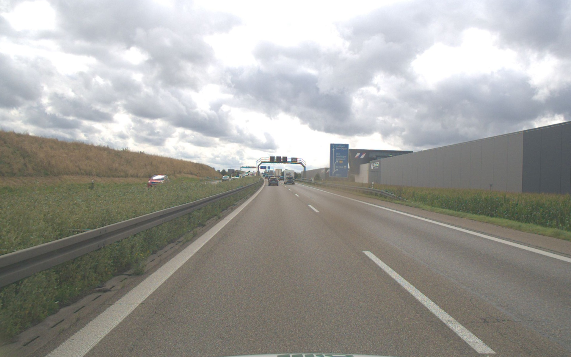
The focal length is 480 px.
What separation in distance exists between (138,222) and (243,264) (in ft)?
6.81

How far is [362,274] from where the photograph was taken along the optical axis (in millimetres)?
7767

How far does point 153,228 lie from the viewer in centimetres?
1014

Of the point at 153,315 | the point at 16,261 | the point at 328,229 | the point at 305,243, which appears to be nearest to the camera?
the point at 16,261

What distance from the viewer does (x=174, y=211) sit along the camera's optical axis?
12.1 meters

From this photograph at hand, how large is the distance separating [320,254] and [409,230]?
5661 mm

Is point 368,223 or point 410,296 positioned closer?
point 410,296

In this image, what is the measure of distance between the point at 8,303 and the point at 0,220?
1359mm

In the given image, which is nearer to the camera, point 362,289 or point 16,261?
point 16,261

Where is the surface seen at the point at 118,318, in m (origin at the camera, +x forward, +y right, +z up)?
(5.26, -1.88, -1.49)

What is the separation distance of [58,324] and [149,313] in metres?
0.96

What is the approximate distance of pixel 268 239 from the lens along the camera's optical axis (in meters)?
12.2

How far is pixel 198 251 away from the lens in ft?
33.0

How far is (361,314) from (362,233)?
27.4 feet

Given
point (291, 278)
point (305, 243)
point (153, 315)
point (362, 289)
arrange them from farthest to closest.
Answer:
point (305, 243) → point (291, 278) → point (362, 289) → point (153, 315)

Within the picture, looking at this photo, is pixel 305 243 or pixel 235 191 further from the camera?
pixel 235 191

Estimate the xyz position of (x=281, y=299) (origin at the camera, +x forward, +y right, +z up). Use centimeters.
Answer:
(612, -11, -150)

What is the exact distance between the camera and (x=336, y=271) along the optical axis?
789 centimetres

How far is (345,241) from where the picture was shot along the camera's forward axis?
11.9 metres

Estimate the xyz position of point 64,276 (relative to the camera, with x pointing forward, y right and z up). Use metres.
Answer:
(5.97, -2.80, -1.20)

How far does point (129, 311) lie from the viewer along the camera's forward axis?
5.57 meters

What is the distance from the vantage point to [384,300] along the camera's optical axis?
611 centimetres

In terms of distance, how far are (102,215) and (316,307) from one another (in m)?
3.91
